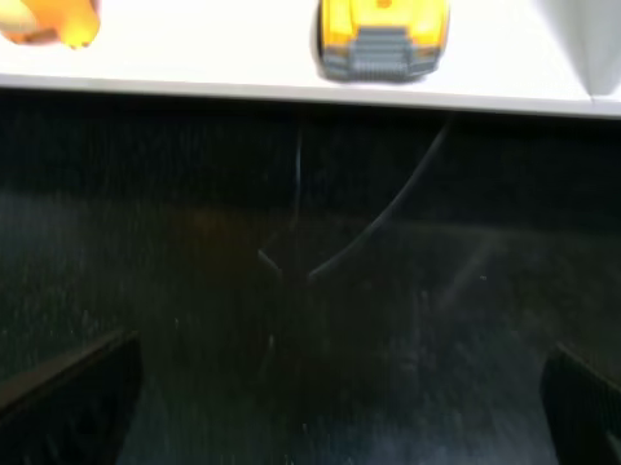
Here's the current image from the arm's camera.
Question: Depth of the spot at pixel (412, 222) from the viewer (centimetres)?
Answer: 28.8 cm

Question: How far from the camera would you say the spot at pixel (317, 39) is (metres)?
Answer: 0.232 m

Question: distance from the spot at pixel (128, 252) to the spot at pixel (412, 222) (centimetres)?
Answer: 20.0 cm

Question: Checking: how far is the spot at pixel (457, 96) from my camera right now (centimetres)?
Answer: 21.8 cm

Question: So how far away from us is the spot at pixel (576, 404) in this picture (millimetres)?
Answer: 83 mm

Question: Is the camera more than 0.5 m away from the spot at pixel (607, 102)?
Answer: nope

